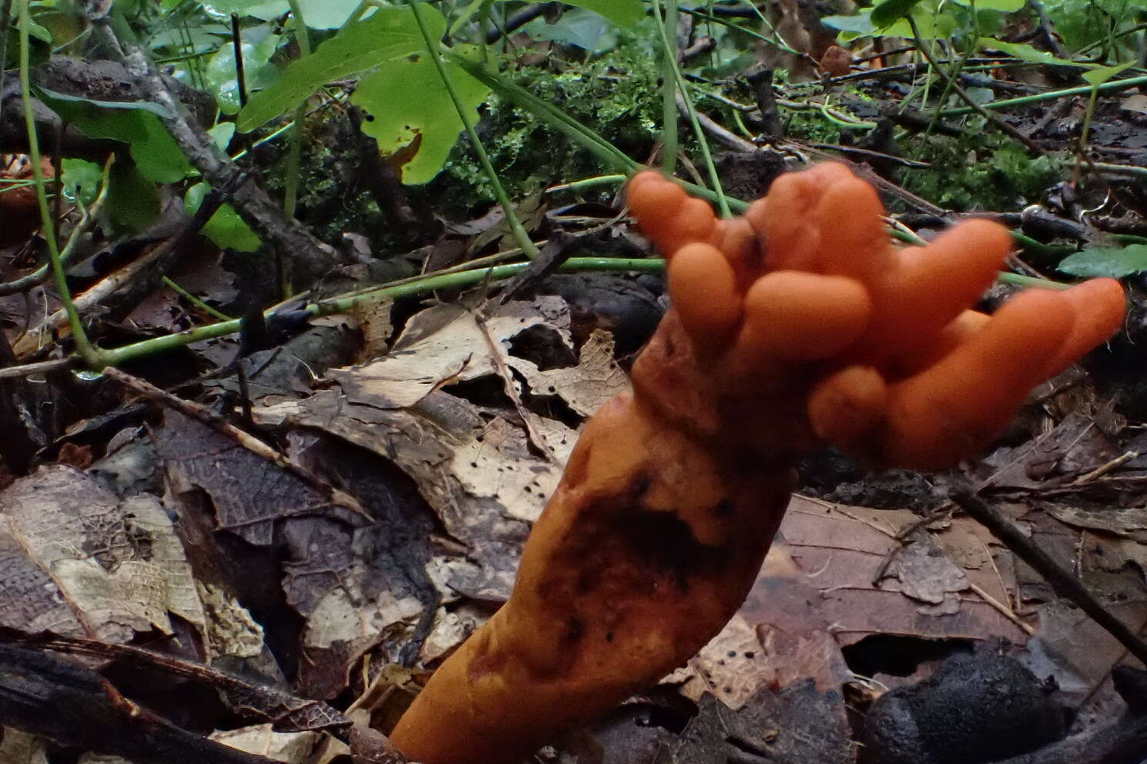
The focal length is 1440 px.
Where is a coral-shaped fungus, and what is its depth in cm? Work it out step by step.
Pixel: (739, 441)
Endpoints: (412, 755), (985, 221)
Span in the image = √((985 − 412)² + (755 − 221)²) = 783 px
True span ≈ 6.1 cm
Depth = focal length × true span / span in the image = 1440 × 6.1 / 783 = 11.2 cm
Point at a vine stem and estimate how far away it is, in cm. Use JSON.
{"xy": [44, 210], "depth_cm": 16.9}
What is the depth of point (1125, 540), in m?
0.19
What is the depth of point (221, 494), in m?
0.17
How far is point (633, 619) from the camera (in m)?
0.13
